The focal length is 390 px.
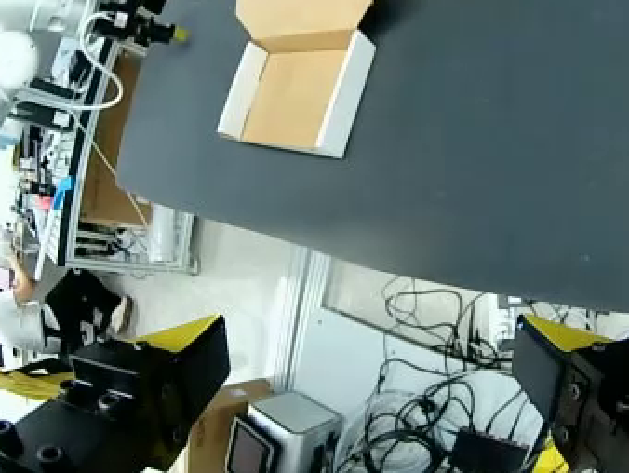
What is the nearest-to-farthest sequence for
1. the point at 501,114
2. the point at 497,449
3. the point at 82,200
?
1. the point at 501,114
2. the point at 497,449
3. the point at 82,200

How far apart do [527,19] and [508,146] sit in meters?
0.136

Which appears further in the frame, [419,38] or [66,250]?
[66,250]

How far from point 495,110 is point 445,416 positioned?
909 millimetres

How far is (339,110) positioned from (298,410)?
1.032 meters

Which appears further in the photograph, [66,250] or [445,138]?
[66,250]

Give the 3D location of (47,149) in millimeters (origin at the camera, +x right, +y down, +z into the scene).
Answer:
(-1349, -367, 1588)

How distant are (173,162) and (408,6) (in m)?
0.485

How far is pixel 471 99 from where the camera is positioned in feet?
1.100

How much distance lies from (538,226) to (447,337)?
85.0 cm

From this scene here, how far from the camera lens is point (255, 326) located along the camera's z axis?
158.8 cm

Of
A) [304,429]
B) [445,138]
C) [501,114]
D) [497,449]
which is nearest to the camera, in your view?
[501,114]

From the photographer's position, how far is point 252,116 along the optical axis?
543 millimetres

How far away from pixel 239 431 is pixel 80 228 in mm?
1830

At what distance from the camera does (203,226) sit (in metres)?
1.878

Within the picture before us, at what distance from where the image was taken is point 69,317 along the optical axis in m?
2.239

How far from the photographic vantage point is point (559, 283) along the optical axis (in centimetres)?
27.6

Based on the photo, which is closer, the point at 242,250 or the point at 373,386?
the point at 373,386

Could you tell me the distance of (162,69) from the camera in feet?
2.566

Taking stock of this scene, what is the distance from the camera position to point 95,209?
1.572 meters

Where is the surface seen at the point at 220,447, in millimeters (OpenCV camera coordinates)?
(-365, 775, 1262)

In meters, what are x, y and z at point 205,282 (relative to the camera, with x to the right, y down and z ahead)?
(-0.527, 0.226, 1.839)

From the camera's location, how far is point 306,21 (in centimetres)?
43.4
